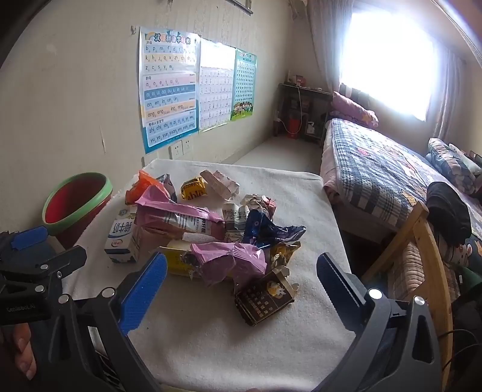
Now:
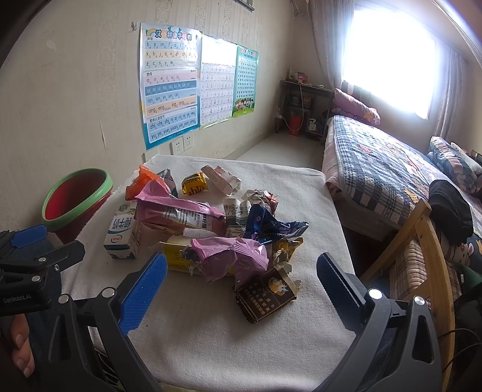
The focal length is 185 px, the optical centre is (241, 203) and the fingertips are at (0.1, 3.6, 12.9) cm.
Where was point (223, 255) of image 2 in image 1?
[222, 260]
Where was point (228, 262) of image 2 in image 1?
[227, 266]
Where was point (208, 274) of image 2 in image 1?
[208, 278]
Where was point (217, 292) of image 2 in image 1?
[217, 296]
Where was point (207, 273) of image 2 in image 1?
[207, 276]
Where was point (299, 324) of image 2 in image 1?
[297, 326]
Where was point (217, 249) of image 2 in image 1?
[216, 254]
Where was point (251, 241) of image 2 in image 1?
[249, 245]
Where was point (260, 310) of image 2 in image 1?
[258, 313]
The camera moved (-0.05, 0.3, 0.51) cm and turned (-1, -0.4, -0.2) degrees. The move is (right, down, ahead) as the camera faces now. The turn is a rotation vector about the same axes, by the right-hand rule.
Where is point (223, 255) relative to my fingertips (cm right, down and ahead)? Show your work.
Same point in image 1: (222, 260)
Lens distortion: small
Without the rotation = (222, 260) rotated by (1, 0.4, 0.2) degrees = (223, 256)
Parallax in y = 256 - 255 = 1 px, too small to triangulate
Estimated depth ≈ 15.3 cm
Right of the camera ≈ -1.5 cm
Down from the camera ≈ 4.5 cm
From the fingertips = (right, down, depth) - fingertips = (-1.5, 4.5, 15.3) - (0.1, 3.6, 12.9) = (-1.6, 0.9, 2.4) cm
Between the fingers? no
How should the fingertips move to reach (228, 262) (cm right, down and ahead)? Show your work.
Same point in image 1: (227, 266)
Lens distortion: small
Without the rotation = (227, 266) rotated by (1, 0.4, 0.2) degrees = (228, 262)
Parallax in x = 228 - 228 = 0 px, too small to triangulate
Estimated depth ≈ 15.6 cm
Right of the camera ≈ -1.1 cm
Down from the camera ≈ 5.2 cm
From the fingertips = (right, down, depth) - fingertips = (-1.1, 5.2, 15.6) - (0.1, 3.6, 12.9) = (-1.2, 1.6, 2.7) cm
Between the fingers? no
